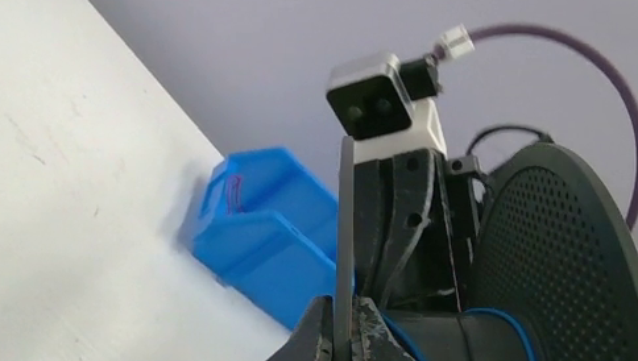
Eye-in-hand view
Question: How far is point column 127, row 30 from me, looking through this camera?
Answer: About 0.849 m

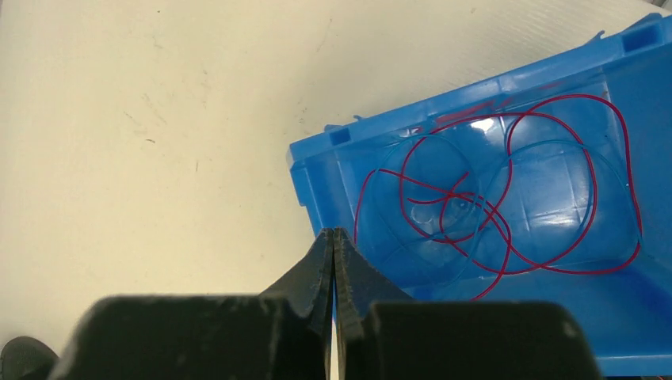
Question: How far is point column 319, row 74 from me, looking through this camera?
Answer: About 0.300 m

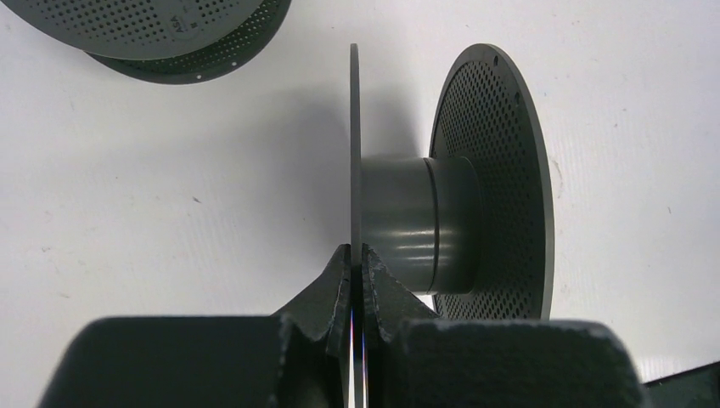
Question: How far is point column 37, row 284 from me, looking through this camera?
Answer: About 0.290 m

